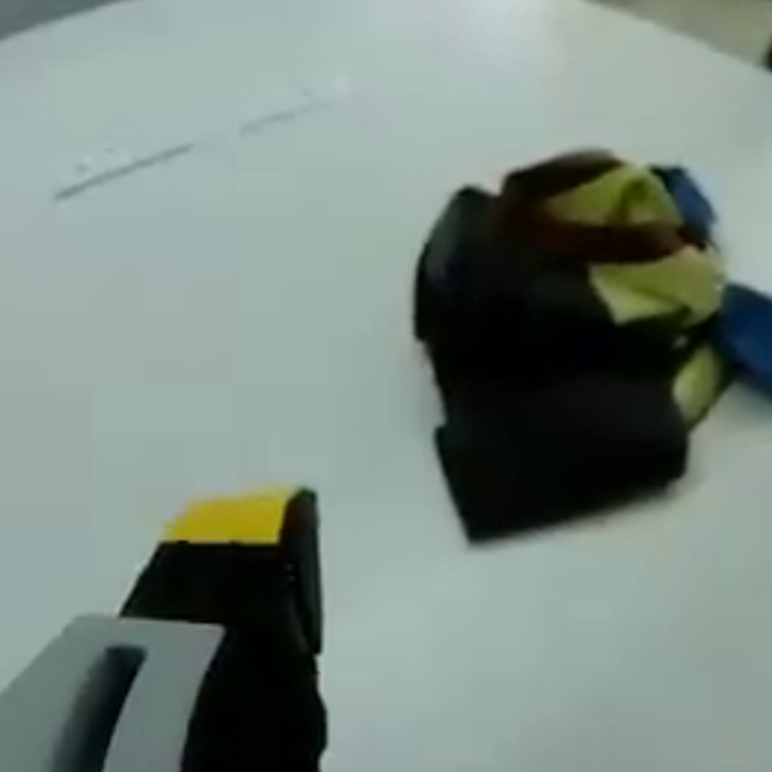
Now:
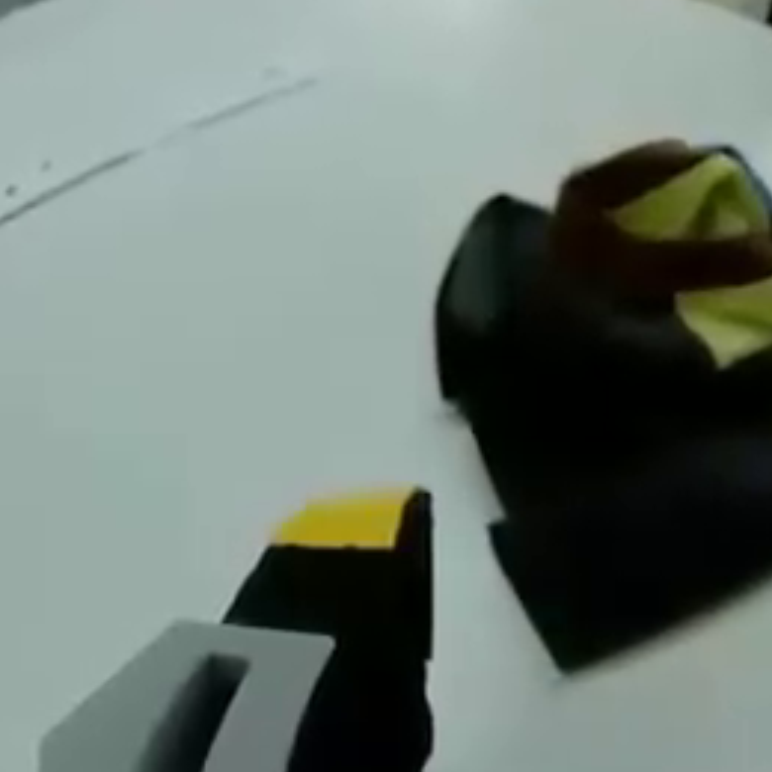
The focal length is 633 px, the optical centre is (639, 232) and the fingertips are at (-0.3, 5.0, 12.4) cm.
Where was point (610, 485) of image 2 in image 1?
[525, 405]
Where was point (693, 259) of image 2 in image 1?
[604, 238]
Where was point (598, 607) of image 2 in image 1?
[504, 495]
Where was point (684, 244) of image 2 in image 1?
[599, 227]
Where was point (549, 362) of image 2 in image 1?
[486, 307]
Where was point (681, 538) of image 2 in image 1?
[574, 452]
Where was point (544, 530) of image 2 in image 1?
[471, 433]
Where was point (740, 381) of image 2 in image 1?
[638, 340]
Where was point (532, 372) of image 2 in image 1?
[474, 315]
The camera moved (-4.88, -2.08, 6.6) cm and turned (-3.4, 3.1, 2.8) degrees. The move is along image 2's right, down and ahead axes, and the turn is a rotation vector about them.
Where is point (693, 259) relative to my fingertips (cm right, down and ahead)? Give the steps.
In image 1: (604, 238)
Lens distortion: small
With the camera's turn undone = (604, 238) rotated by (3.4, -3.1, -2.8) degrees = (569, 203)
Disparity in x = 569 - 693 = -124 px
Pixels from centre = 569 - 639 = -70 px
Depth = (focal length * move right - pixels from centre * move ahead) / disparity = (633 * (-4.88) - (-70) * 6.6) / (-124) = (-3089.04 - (-462)) / (-124) = -2627.04 / (-124) = 21.2 cm
Right of the camera = (x - centre x) * depth / focal length = (693 - 639) * 21.2 / 633 = 1.8 cm
Down from the camera = (y - centre y) * depth / focal length = (259 - 232) * 21.2 / 633 = 0.9 cm
From the fingertips = (right, down, depth) - fingertips = (1.8, 0.9, 21.2) - (-0.3, 5.0, 12.4) = (2.1, -4.1, 8.8) cm
Between the fingers? no
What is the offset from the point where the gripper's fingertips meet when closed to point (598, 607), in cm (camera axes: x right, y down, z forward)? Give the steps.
In image 1: (504, 495)
Lens distortion: too large to triangulate
Depth by eye ~ 16.8 cm
Right of the camera ~ -1.2 cm
Down from the camera ~ 11.4 cm
From the fingertips = (right, down, depth) - fingertips = (-1.2, 11.4, 16.8) - (-0.3, 5.0, 12.4) = (-0.9, 6.4, 4.4) cm
Between the fingers? no
